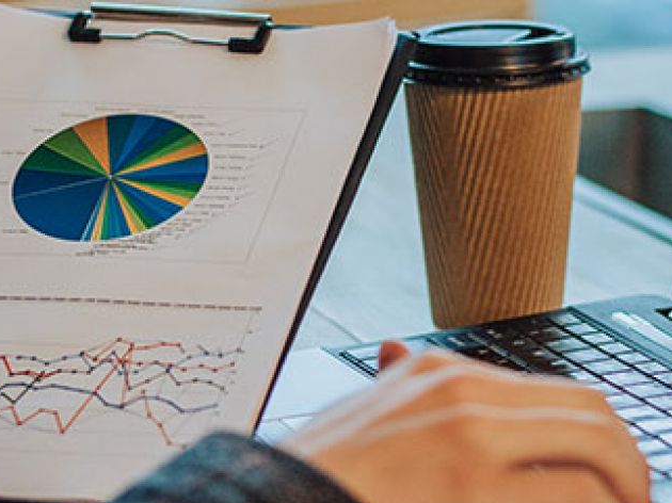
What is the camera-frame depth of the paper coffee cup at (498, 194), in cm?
97.2
